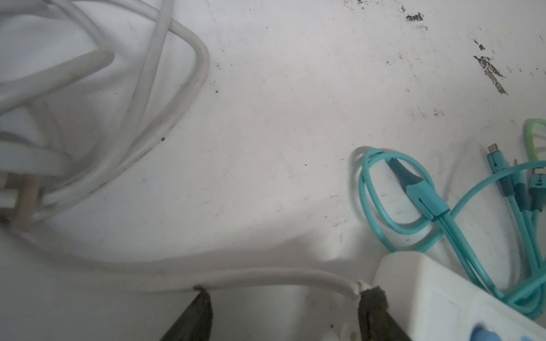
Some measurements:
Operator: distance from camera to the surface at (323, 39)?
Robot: 0.181 metres
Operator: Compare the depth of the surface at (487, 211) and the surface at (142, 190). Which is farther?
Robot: The surface at (487, 211)
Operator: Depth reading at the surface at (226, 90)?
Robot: 0.144 metres
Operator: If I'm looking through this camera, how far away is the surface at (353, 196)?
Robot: 0.133 metres
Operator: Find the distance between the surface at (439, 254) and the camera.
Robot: 0.131 metres
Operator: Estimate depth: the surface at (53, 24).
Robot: 0.136 metres
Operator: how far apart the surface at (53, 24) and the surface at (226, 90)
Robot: 0.101 metres
